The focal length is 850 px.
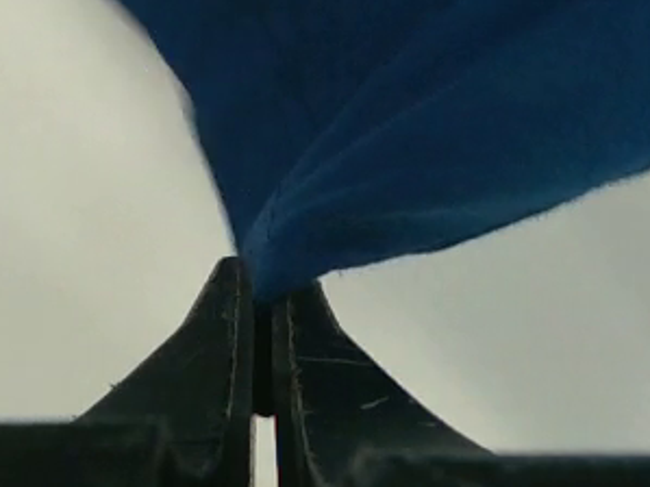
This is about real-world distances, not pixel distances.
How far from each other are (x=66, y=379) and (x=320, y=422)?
0.713 feet

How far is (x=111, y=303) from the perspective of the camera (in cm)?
25.5

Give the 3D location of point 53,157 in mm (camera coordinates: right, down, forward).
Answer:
(-77, -24, 235)

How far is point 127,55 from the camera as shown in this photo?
211mm

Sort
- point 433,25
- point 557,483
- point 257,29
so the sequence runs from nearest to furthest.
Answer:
point 557,483 < point 433,25 < point 257,29

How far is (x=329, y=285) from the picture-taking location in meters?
0.229

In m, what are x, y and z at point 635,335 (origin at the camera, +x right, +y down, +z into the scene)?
(0.073, 0.021, 0.208)

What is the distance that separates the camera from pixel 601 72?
0.493ft

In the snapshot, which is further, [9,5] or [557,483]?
[9,5]

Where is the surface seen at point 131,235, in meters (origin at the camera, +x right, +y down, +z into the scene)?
(-0.055, -0.002, 0.240)

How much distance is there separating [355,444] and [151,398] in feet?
0.075

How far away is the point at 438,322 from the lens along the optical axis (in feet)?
0.731

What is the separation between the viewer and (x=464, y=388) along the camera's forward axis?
23.1cm

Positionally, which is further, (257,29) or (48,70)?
(48,70)

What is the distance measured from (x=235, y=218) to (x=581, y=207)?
0.085 metres

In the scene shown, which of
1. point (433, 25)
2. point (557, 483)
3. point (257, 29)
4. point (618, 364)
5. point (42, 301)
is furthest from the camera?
point (42, 301)

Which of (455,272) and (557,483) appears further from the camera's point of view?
(455,272)

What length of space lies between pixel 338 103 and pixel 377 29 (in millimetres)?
19

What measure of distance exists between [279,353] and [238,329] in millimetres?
10

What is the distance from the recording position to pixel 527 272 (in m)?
0.208

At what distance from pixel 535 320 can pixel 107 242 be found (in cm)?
12.0

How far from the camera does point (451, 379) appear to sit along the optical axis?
9.07 inches

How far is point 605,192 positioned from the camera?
0.192 m
